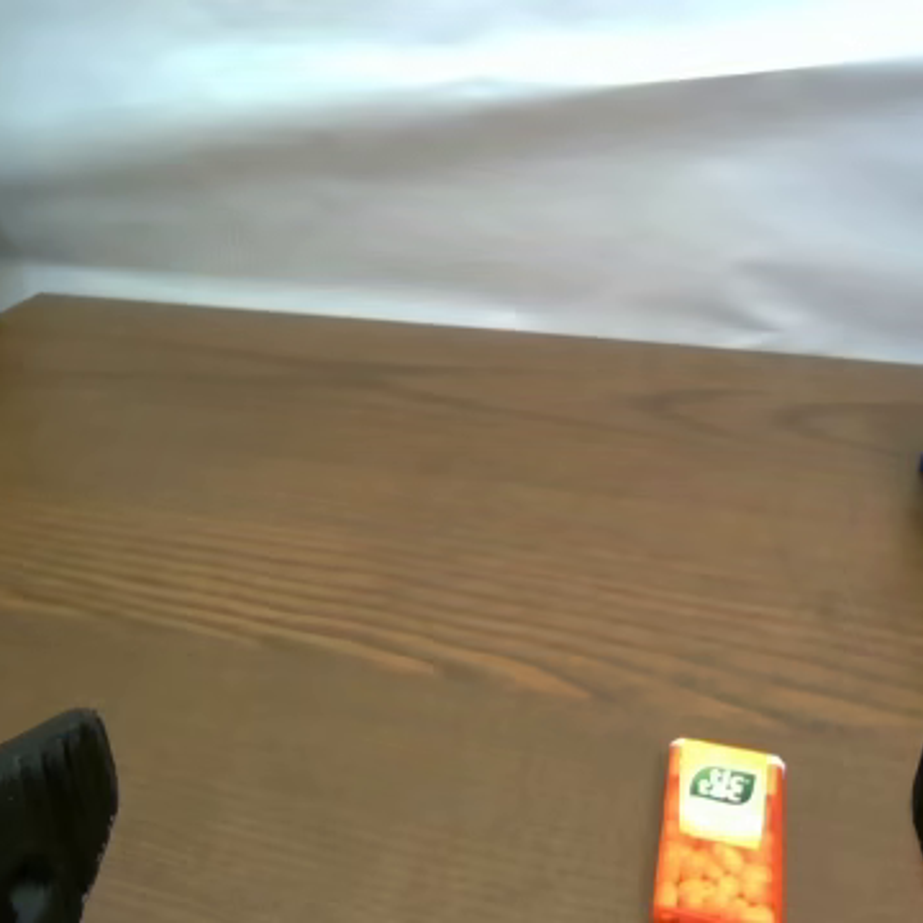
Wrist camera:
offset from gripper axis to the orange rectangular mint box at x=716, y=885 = right 5.8 cm, then down 14.5 cm
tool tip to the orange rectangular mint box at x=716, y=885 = 18.3 cm
